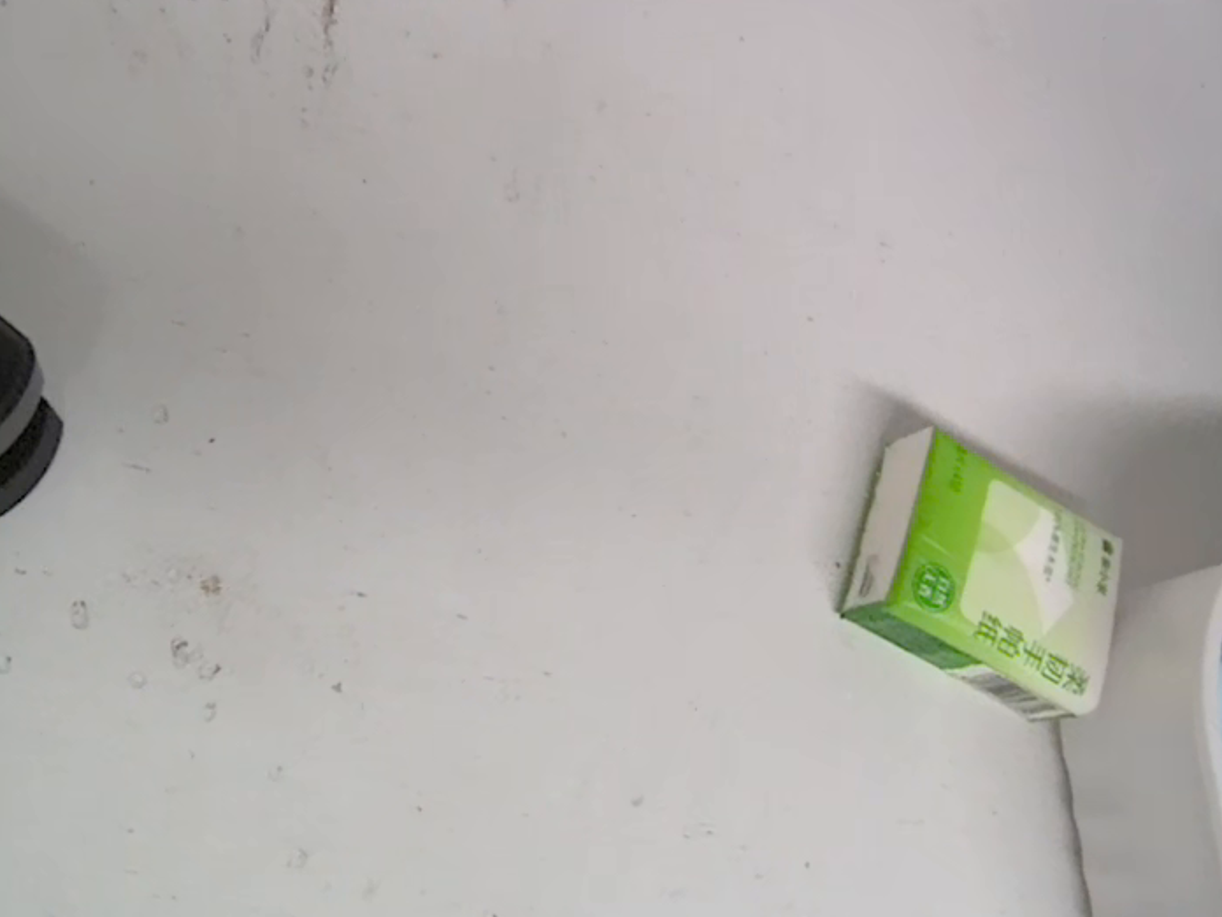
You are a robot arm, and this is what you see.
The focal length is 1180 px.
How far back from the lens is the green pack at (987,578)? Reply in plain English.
The z-distance from the camera to the green pack at (987,578) is 32.4 centimeters.
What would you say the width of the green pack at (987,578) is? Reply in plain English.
The width across the green pack at (987,578) works out to 5.4 centimeters.
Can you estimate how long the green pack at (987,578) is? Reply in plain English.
Measured along its longest side, the green pack at (987,578) is about 7.7 centimeters.
